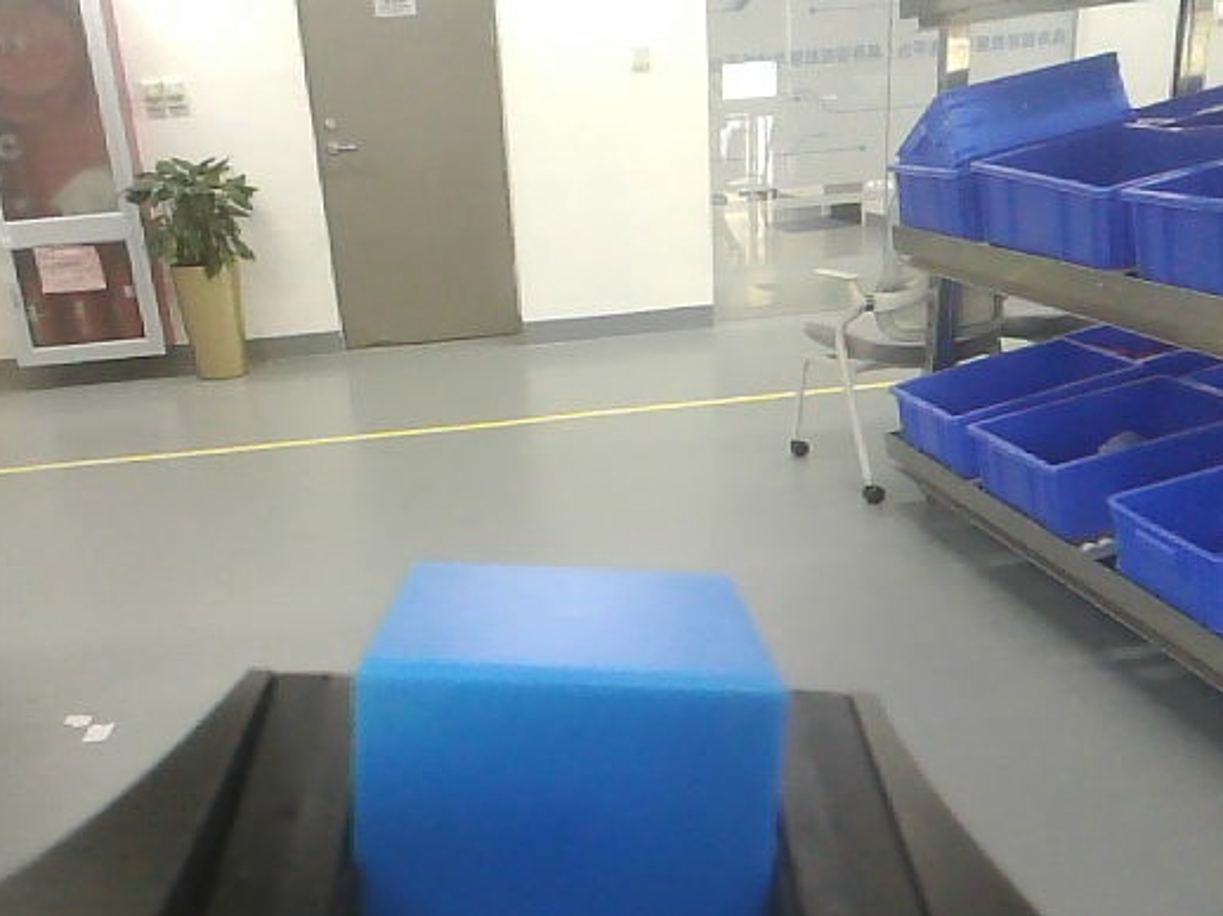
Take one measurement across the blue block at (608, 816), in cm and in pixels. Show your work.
True span ≈ 3.2 cm
Endpoints: (357, 807), (775, 823)
Apparent span = sqrt((775 - 357)^2 + (823 - 807)^2) = 418 px
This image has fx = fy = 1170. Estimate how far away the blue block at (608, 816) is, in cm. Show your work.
Depth = focal length * true span / apparent span = 1170 * 3.2 / 418 = 9.0 cm
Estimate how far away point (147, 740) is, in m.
2.21
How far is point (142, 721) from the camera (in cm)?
228.5
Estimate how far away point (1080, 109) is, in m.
2.39
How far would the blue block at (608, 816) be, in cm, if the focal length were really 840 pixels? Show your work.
Depth = focal length * true span / apparent span = 840 * 3.2 / 418 = 6.4 cm
